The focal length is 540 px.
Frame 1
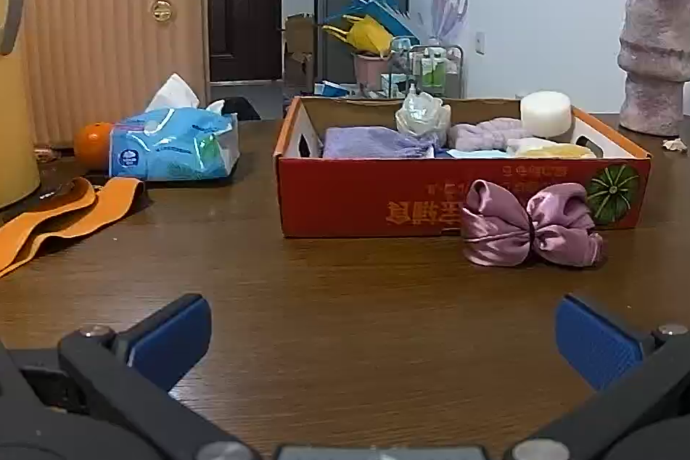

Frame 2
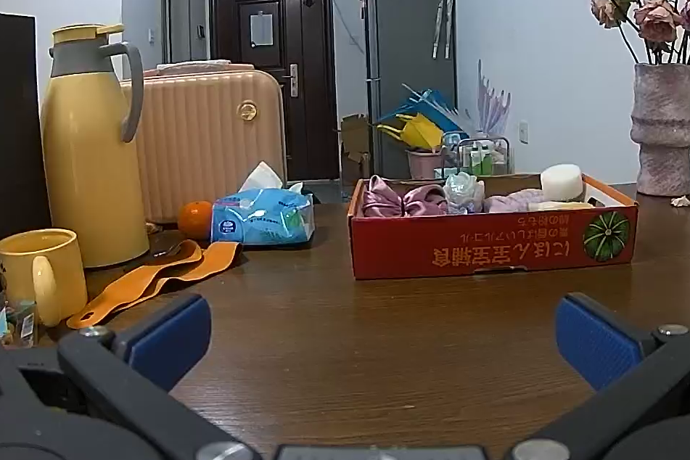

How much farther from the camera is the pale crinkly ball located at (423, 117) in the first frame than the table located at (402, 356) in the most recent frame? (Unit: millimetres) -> 172 mm
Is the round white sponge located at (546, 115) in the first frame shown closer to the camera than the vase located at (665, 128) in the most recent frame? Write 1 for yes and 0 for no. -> 1
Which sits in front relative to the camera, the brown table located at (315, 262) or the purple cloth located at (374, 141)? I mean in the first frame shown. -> the brown table
